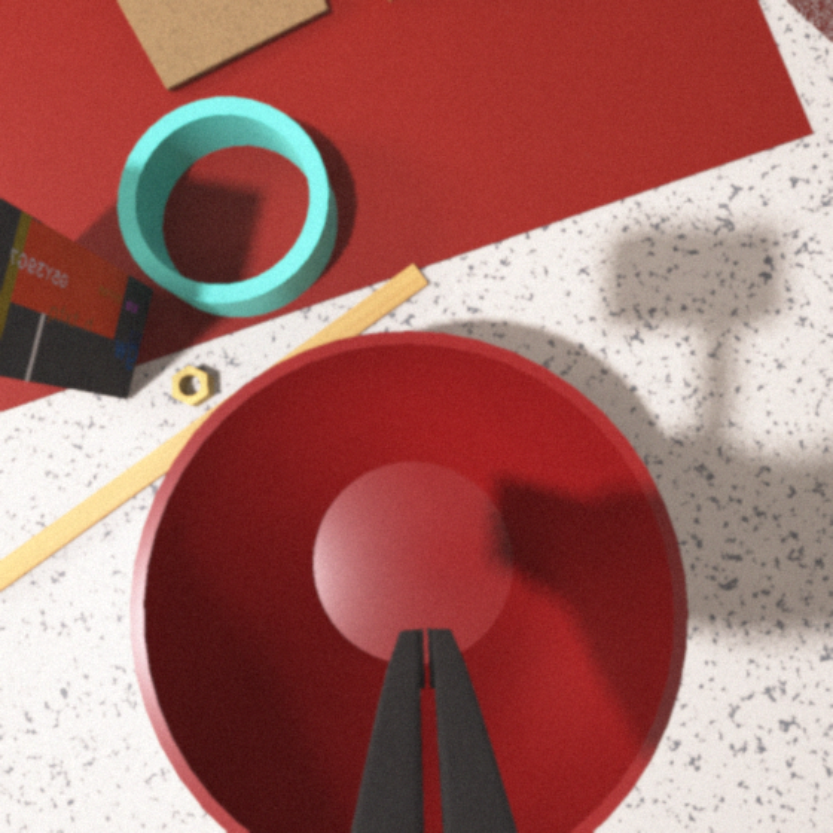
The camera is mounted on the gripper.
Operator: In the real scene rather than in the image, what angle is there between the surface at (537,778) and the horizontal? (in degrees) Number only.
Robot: 66
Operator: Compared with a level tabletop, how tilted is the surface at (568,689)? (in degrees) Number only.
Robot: 61
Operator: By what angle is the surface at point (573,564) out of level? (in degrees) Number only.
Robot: 59
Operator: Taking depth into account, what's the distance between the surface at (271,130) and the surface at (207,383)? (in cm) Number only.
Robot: 11.5
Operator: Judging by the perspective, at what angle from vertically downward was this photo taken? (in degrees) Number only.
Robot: 4
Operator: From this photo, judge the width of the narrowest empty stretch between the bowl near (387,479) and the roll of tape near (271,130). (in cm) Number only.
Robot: 5.9
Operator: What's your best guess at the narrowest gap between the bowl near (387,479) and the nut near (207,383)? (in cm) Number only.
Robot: 5.5
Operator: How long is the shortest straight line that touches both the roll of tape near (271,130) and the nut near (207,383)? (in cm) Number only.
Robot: 2.6
